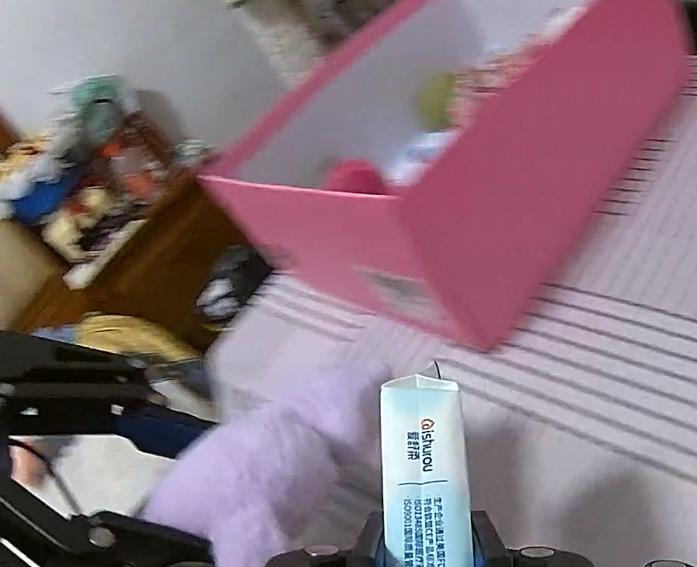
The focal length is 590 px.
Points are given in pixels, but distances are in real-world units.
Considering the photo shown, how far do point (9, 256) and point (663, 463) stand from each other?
1.554 metres

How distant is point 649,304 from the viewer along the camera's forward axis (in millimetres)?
259

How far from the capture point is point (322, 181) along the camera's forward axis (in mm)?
443

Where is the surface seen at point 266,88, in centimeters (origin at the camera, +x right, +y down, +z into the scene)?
(-25.3, -58.9, 174.2)

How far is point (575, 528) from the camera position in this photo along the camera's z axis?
205mm

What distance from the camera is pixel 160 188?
1386mm

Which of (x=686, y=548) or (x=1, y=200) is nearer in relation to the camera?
(x=686, y=548)

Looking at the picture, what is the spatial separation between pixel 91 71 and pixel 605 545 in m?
1.655

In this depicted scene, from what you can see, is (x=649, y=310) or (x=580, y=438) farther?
(x=649, y=310)

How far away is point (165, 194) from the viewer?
135.0 centimetres

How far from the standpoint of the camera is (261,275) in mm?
1321

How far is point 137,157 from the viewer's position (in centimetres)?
141.2

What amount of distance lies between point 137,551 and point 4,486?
49 mm

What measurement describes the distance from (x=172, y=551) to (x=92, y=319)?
1308mm

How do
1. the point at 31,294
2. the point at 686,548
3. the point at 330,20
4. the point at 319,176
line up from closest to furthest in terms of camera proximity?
the point at 686,548 < the point at 319,176 < the point at 31,294 < the point at 330,20

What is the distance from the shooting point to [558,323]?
0.282 m

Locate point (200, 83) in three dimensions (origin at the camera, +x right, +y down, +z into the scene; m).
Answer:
(-0.431, -0.583, 1.634)
